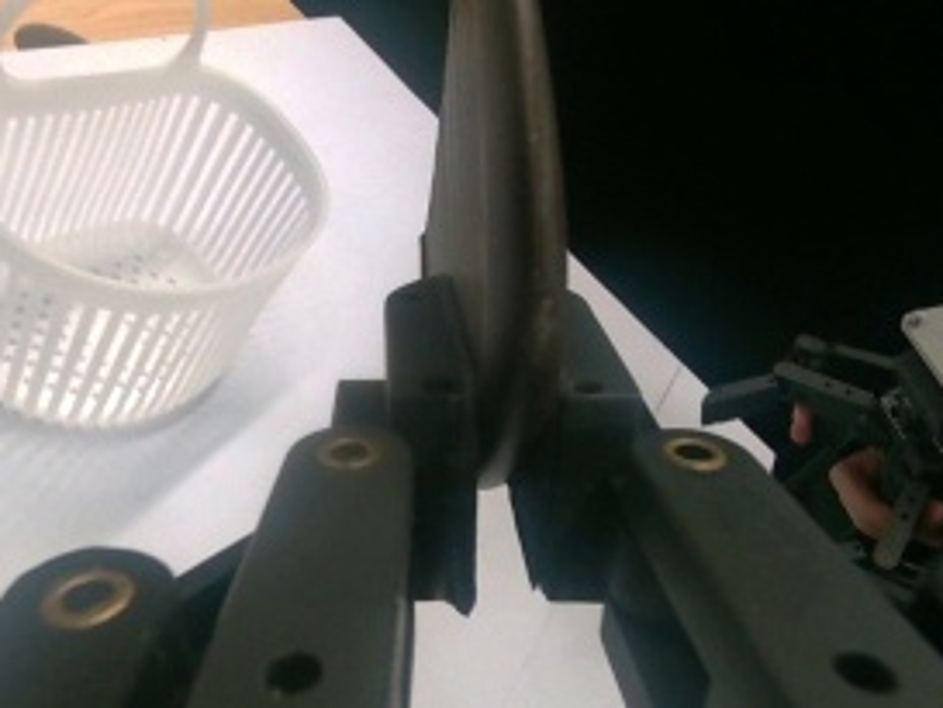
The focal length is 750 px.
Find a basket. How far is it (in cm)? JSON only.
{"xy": [122, 260], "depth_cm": 34.0}
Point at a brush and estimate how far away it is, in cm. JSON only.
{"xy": [492, 243], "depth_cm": 8.5}
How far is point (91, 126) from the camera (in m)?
0.27
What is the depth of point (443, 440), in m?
0.09
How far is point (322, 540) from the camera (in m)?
0.07
